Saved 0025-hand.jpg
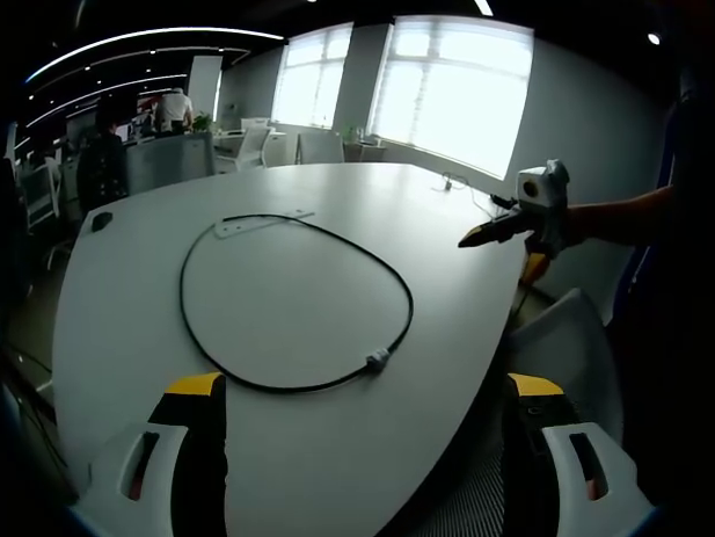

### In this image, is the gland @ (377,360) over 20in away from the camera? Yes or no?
no

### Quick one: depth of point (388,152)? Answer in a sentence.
Seen from the camera, point (388,152) lies at a depth of 105.9in.

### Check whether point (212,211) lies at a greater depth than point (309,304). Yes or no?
yes

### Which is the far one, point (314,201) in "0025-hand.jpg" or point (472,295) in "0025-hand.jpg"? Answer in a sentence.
When point (314,201) in "0025-hand.jpg" and point (472,295) in "0025-hand.jpg" are compared by camera distance, the farther is point (314,201) in "0025-hand.jpg".

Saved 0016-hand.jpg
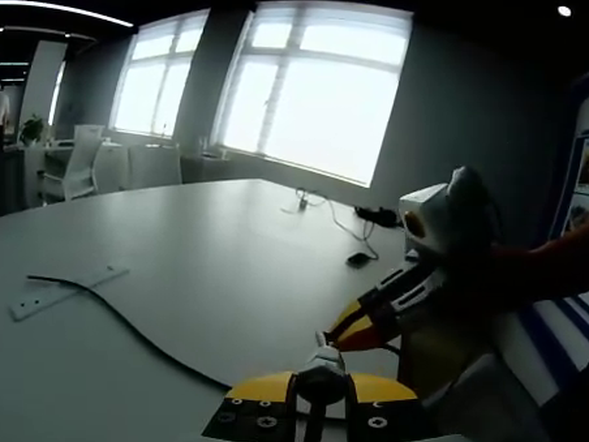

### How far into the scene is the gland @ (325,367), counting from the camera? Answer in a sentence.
The camera depth at the gland @ (325,367) is 4.0in.

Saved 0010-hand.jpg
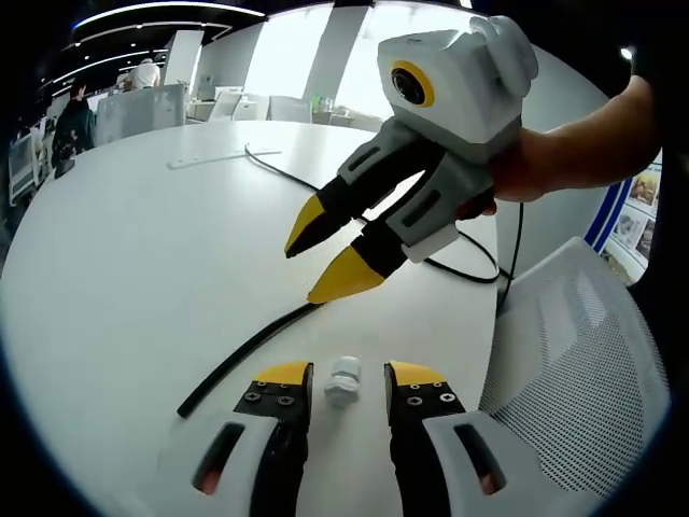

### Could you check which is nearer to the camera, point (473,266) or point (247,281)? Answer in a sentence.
For point (473,266) versus point (247,281), closer to the camera is point (247,281).

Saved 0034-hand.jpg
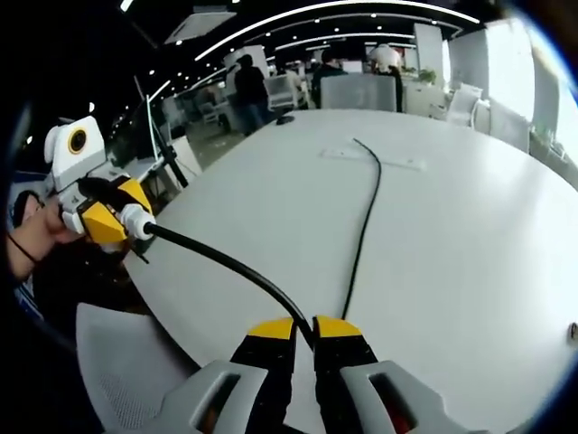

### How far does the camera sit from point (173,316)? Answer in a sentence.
Measured from the camera, point (173,316) is 10.5in away.

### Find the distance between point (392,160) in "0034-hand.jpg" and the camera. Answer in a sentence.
Looking through the camera, point (392,160) in "0034-hand.jpg" is about 18.2in away.

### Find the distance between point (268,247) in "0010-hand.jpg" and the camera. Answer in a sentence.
Point (268,247) in "0010-hand.jpg" has a depth from the camera of 9.2in.

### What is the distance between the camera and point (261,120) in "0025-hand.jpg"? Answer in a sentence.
The range from the camera to point (261,120) in "0025-hand.jpg" is 116.2in.

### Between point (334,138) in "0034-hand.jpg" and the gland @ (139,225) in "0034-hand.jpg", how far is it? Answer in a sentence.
The straight-line distance between the gland @ (139,225) in "0034-hand.jpg" and point (334,138) in "0034-hand.jpg" is 25.8in.

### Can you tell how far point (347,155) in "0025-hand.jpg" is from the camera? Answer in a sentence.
From where the picture was taken, point (347,155) in "0025-hand.jpg" is about 99.1in away.

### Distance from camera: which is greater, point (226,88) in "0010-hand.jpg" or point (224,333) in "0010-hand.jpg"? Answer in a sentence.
Of point (226,88) in "0010-hand.jpg" and point (224,333) in "0010-hand.jpg", the more distant from the viewpoint is point (226,88) in "0010-hand.jpg".

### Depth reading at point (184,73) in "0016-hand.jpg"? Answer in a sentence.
Measured from the camera, point (184,73) in "0016-hand.jpg" is 119.6in away.

